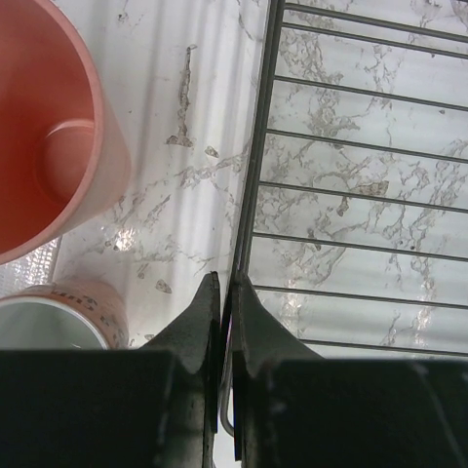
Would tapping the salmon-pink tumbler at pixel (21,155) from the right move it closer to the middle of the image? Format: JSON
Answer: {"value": "no"}
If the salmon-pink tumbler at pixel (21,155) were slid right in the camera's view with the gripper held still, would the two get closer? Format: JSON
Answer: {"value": "yes"}
